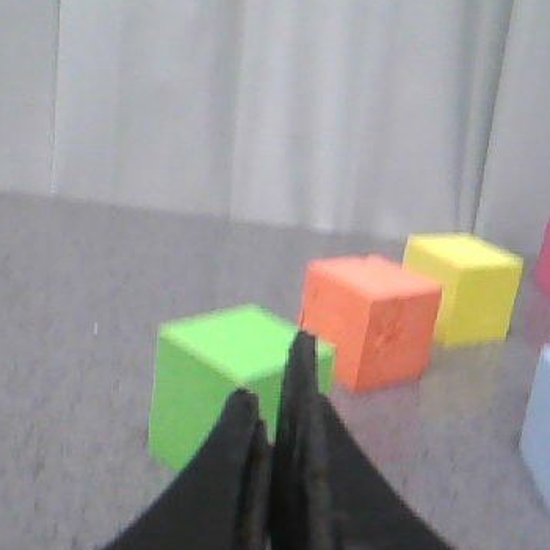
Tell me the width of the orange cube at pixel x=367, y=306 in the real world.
about 8.2 centimetres
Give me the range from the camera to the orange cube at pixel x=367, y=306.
about 44.2 centimetres
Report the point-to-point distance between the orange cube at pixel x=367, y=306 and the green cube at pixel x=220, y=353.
about 13.0 centimetres
